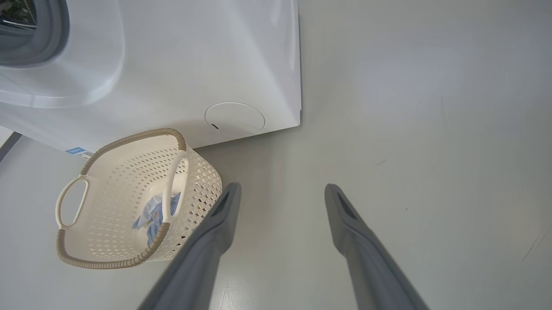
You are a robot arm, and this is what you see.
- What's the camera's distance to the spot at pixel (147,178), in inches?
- Estimated at 19 inches.
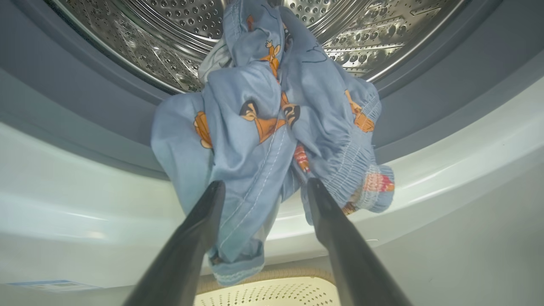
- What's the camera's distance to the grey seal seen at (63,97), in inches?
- Estimated at 4 inches.
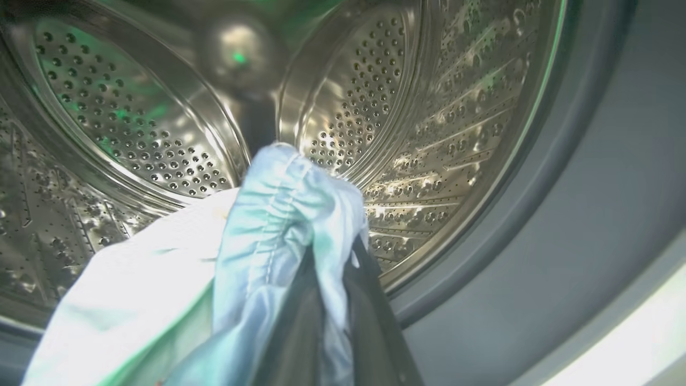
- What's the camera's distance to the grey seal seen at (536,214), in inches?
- Estimated at 5 inches.
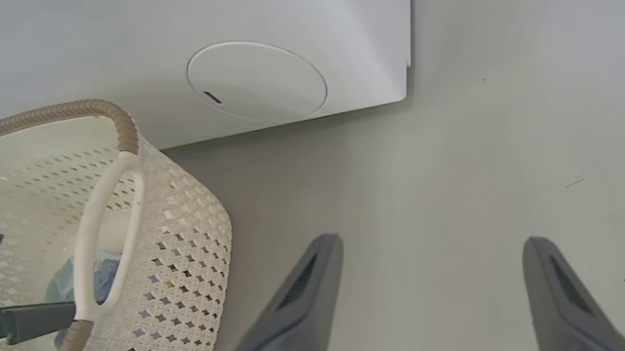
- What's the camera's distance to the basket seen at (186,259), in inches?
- Estimated at 14 inches.
